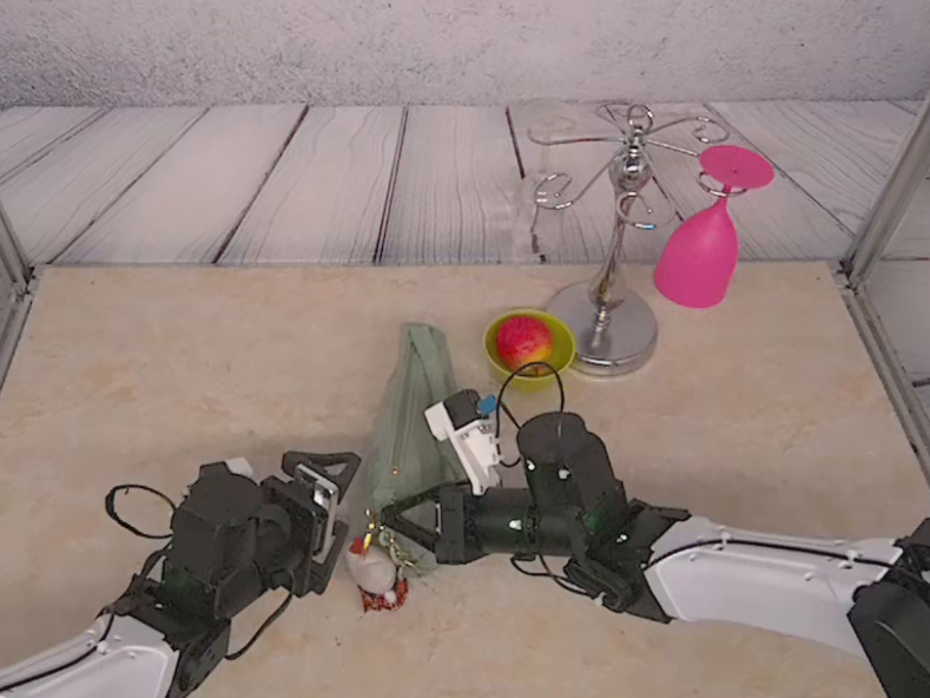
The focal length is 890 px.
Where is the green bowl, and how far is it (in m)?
(529, 350), 1.066 m
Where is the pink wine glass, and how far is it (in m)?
(694, 265), 0.992 m
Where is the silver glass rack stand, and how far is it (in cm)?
(608, 328), 114.8 cm
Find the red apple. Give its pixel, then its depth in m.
(526, 346), 1.067 m
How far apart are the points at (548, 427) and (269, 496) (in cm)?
25.5
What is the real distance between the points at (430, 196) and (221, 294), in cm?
31.5
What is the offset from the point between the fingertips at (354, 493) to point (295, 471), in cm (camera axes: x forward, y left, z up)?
-8.0, 4.9, 3.4
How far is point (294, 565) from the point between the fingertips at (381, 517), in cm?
10.1
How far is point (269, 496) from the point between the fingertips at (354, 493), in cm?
10.8
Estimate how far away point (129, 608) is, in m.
0.657
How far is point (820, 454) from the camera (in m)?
1.043
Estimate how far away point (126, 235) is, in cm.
123.1
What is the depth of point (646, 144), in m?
0.929
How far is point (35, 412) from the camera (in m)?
1.090
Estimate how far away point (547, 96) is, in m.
1.065
